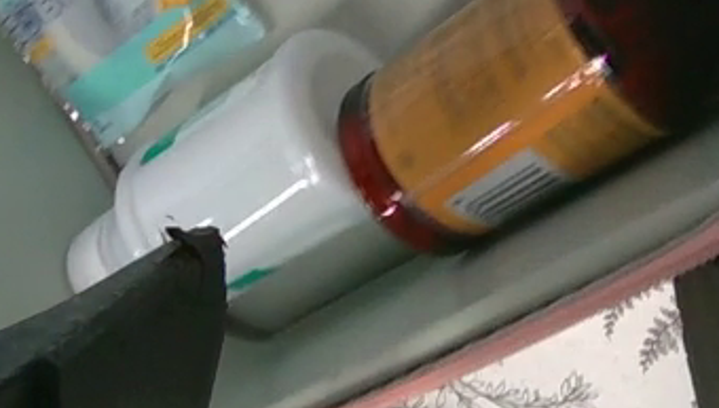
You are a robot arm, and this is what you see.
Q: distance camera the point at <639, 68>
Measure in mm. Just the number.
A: 158
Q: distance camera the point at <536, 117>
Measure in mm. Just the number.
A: 167
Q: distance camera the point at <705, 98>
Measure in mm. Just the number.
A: 163
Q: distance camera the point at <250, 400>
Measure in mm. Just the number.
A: 201
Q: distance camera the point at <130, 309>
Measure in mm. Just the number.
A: 111
